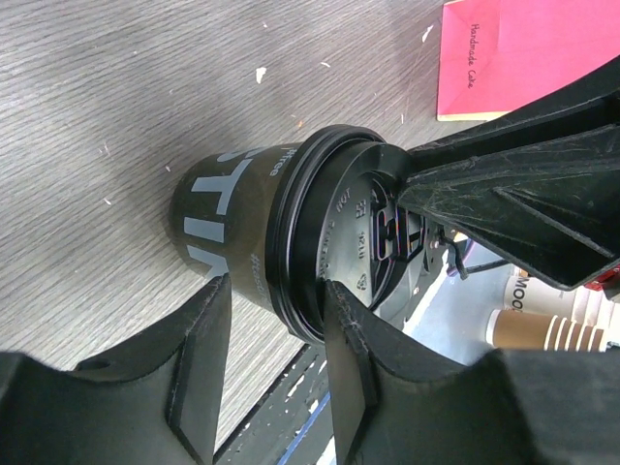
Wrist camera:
1. Who is nearer to the camera, the surface at (82, 113) or the surface at (521, 63)?
the surface at (82, 113)
2. Which lies at a shorter distance from the camera: the surface at (250, 228) or the surface at (125, 308)?
the surface at (250, 228)
3. Could you estimate how far the surface at (292, 168) is from the camera?
14.2 centimetres
